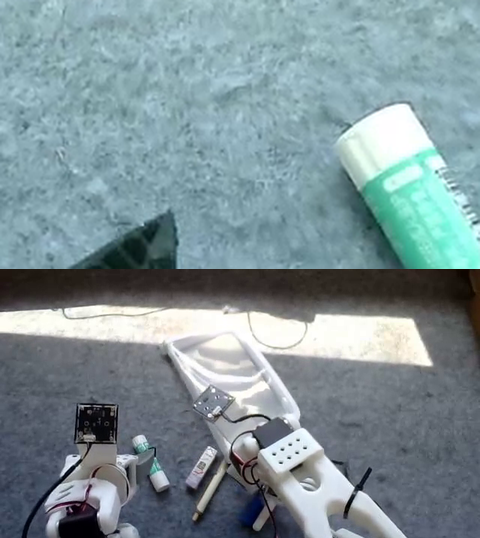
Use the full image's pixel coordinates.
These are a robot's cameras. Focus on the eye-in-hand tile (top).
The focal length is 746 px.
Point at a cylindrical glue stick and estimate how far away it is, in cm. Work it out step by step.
Pixel: (437, 244)
Endpoints: (403, 266), (477, 221)
Apparent span = √((477 − 403)² + (266 − 221)²) = 87 px
Physical span ≈ 1.8 cm
Distance = focal length × physical span ÷ apparent span = 746 × 1.8 ÷ 87 = 15.4 cm
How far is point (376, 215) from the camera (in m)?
0.170
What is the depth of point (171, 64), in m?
0.202
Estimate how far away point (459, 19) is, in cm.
18.9
